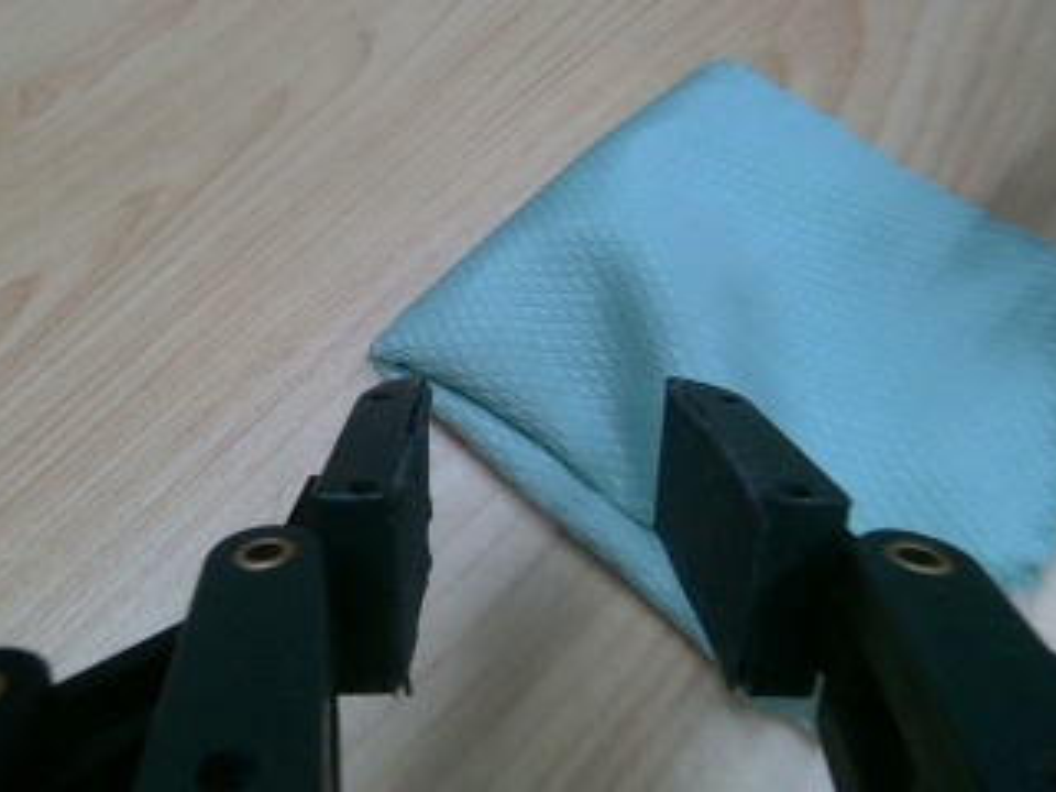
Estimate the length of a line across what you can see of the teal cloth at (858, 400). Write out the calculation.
Real size ≈ 12.2 cm
Opposite edges: (579, 161), (1045, 560)
Apparent size = √((1045 − 579)² + (560 − 161)²) = 613 px
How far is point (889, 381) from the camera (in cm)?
14.9
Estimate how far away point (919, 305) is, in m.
0.156
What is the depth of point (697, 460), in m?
0.087
